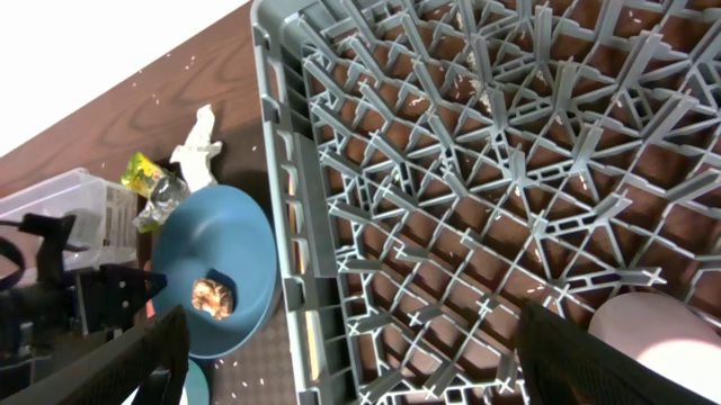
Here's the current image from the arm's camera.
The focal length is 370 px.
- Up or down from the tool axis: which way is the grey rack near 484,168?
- Down.
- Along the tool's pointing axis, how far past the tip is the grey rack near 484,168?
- About 27.0 centimetres.
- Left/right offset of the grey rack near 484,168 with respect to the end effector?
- Right 12.4 centimetres.
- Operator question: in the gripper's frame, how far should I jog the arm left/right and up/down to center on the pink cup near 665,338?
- Right 17.6 centimetres, then down 8.7 centimetres.
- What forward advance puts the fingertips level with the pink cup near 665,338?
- About 8.6 centimetres.
